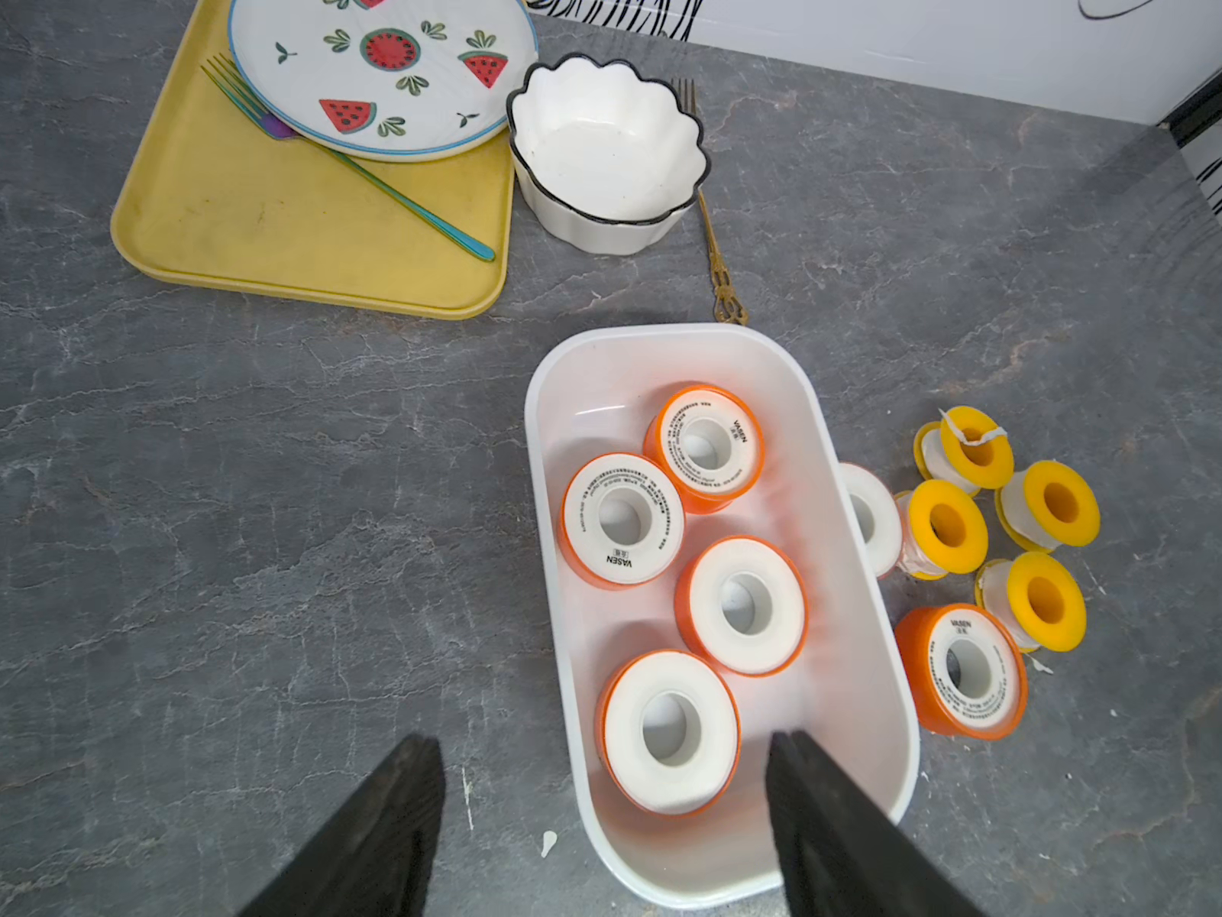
Q1. Suppose someone pokes the orange-flanged sealing tape spool at (961, 657) so it slides left in the picture; does it go toward the centre or away from the centre of the frame?
A1. toward the centre

Q2. Looking from the bottom of the picture upward, is the orange-flanged sealing tape spool at (961, 657) seen later than the yellow spool at (1048, 513)?
A2. no

